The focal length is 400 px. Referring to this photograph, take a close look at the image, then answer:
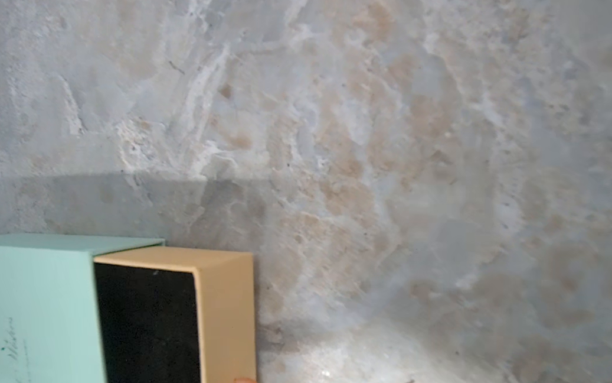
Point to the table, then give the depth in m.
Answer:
(441, 146), 0.120 m

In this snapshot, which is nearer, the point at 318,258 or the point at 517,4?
the point at 517,4

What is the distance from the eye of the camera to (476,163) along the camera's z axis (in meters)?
0.116

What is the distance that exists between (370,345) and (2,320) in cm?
14.1

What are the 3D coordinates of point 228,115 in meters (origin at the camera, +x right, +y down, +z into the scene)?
(-0.028, -0.024, 0.149)

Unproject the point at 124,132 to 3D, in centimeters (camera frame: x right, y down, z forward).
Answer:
(-7.5, -2.2, 17.0)

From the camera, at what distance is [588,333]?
103mm

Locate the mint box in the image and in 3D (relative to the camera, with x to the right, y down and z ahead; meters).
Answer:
(31,367), at (-0.104, 0.062, 0.144)

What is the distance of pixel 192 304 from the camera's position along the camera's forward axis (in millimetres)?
123

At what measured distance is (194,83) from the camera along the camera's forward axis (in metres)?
0.155

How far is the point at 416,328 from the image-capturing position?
12.2cm

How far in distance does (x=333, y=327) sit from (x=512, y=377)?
0.186 ft

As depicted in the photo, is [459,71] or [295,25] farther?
[295,25]

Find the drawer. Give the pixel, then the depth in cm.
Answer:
(223, 332), 12.3 cm

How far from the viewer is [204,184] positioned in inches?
6.06

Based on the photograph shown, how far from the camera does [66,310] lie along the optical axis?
13.4 centimetres

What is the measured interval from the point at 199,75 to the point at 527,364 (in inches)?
5.57

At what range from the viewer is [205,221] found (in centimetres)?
15.4

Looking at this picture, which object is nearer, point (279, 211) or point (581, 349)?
point (581, 349)

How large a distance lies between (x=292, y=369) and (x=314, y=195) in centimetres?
5.9
